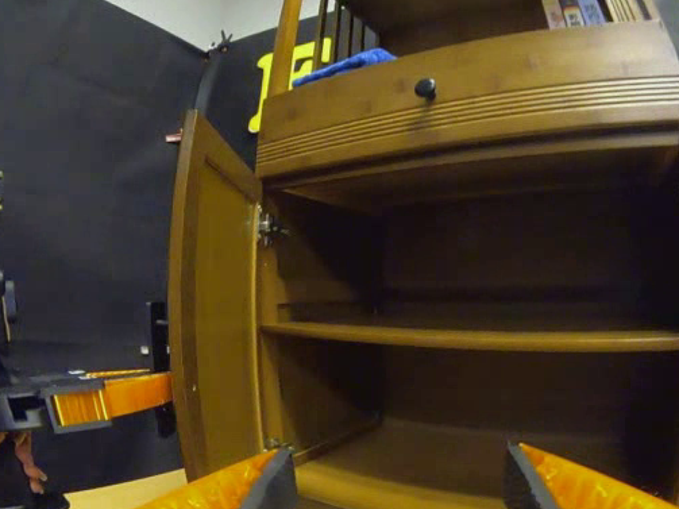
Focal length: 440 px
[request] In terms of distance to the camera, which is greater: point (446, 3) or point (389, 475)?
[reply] Point (446, 3)
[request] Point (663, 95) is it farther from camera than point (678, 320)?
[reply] No
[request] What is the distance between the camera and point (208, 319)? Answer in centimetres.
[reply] 44.6 centimeters
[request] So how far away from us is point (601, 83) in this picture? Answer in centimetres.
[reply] 35.1 centimeters
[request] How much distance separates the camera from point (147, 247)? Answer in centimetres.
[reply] 116.2 centimeters
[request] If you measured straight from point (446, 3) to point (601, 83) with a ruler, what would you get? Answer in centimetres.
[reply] 64.9 centimeters
